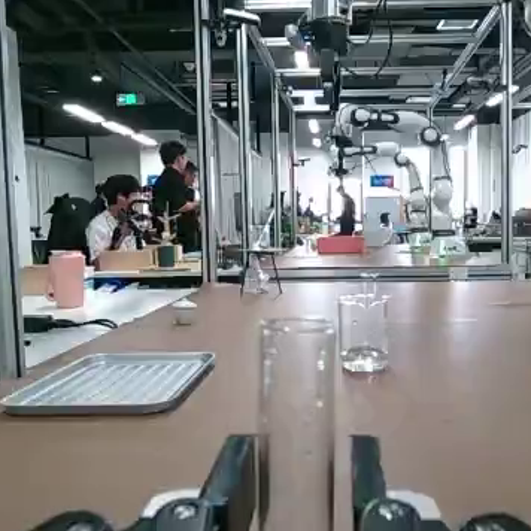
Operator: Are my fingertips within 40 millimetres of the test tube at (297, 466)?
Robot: yes
